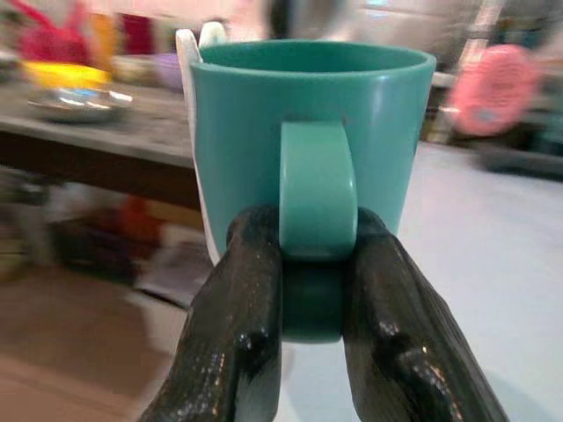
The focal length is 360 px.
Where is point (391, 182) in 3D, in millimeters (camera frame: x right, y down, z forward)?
(34, -7, 111)

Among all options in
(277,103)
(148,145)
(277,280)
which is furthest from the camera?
(148,145)

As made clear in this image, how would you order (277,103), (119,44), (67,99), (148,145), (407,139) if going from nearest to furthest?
(277,103) → (407,139) → (148,145) → (67,99) → (119,44)

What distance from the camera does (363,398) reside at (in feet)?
0.221

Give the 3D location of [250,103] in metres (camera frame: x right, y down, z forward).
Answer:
(-0.008, -0.026, 0.089)

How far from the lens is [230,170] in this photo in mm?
104

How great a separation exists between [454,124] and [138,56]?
812mm

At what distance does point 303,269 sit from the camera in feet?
0.254

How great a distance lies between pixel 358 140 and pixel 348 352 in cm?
5.1

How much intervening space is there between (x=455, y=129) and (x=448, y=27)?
1.229ft

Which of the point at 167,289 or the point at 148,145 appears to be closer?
the point at 148,145

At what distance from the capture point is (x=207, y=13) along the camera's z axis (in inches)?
43.04

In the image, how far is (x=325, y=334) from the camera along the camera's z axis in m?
0.079

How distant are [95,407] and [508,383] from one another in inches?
38.57

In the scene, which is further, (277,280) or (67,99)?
(67,99)

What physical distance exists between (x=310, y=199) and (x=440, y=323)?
1.26 inches

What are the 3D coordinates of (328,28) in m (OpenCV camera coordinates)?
(0.111, -0.426, 0.857)

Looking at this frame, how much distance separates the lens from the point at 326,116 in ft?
0.287

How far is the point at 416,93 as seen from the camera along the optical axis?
98 mm

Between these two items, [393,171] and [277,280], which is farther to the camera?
[393,171]

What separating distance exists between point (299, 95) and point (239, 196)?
36 millimetres

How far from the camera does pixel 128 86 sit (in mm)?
929

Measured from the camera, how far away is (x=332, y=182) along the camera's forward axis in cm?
7.2
